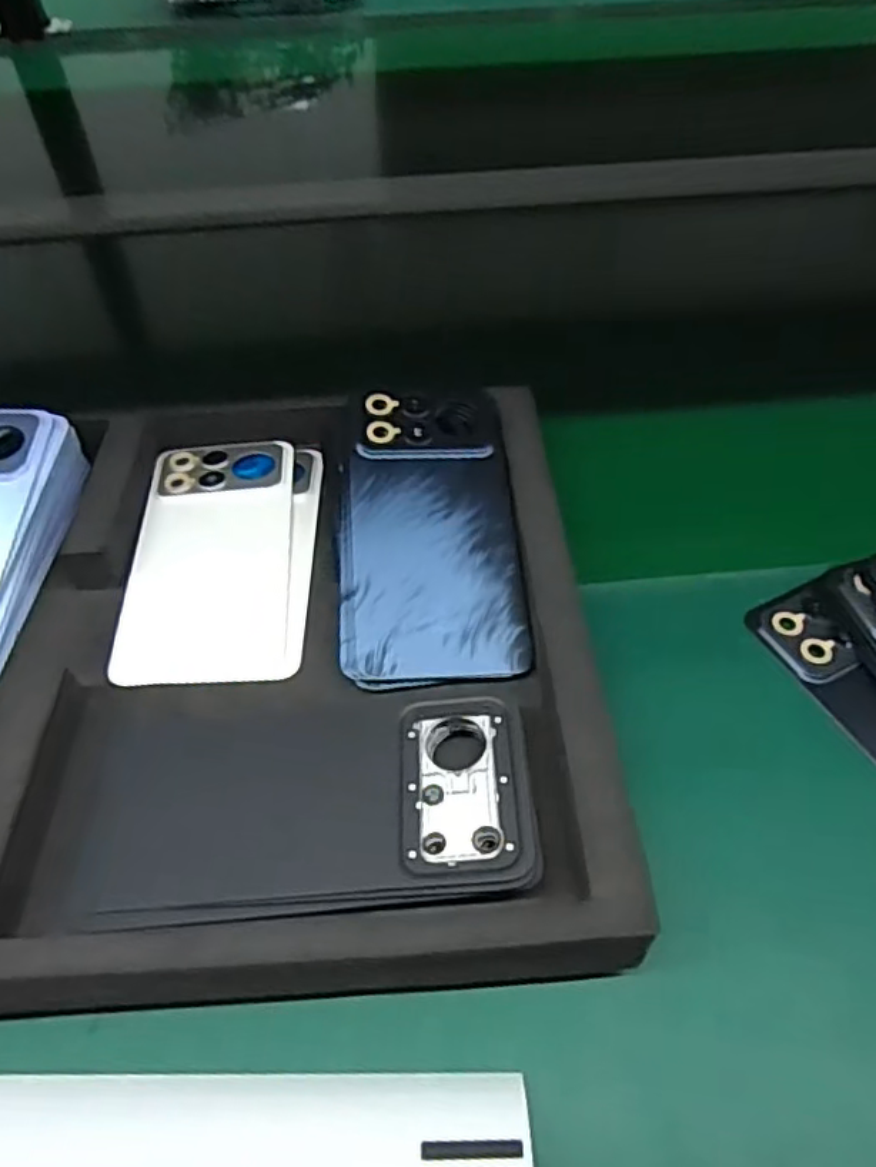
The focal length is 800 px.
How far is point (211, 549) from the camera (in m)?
0.39
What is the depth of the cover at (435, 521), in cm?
36.8
